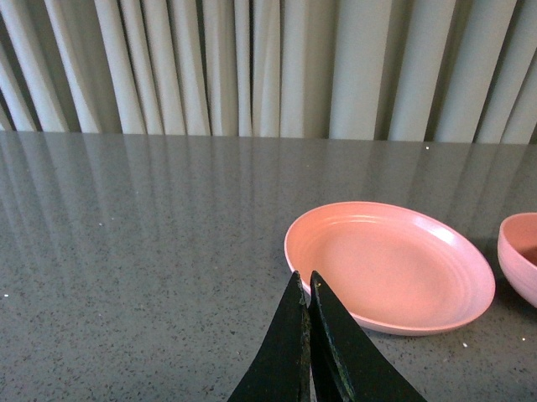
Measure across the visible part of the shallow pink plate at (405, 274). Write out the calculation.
True size ≈ 19.1 cm
Edge pixels: (286, 234), (490, 302)
Size in pixels = sqrt((490 - 286)^2 + (302 - 234)^2) = 215 px
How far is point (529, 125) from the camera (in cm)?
70.0
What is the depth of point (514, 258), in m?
0.284
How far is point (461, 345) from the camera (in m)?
0.271
